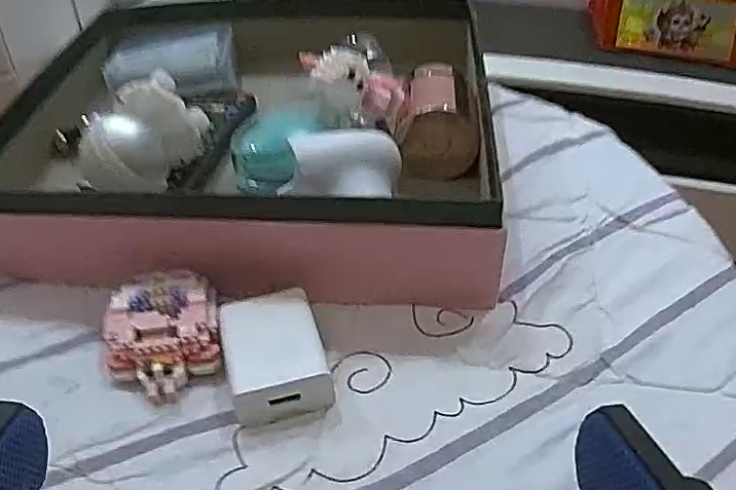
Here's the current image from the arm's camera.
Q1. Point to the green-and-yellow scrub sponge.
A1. can't see any green-and-yellow scrub sponge

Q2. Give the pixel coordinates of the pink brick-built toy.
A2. (x=159, y=330)

